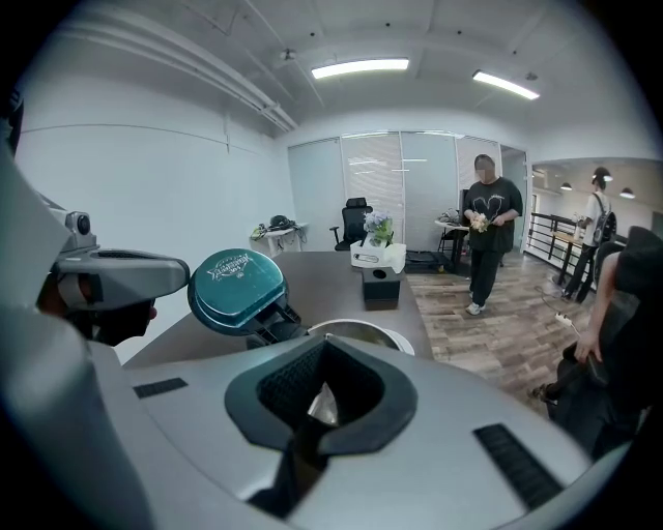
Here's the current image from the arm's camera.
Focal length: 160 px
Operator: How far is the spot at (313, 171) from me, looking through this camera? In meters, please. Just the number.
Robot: 2.81
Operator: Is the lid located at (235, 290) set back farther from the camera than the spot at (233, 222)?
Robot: no
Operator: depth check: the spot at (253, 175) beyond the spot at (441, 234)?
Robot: no
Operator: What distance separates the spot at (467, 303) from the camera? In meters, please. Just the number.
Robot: 1.37
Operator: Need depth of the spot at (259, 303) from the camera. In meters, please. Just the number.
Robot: 0.12
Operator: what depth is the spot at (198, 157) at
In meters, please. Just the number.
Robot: 1.29
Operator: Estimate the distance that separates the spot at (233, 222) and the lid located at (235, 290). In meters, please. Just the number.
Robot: 2.28
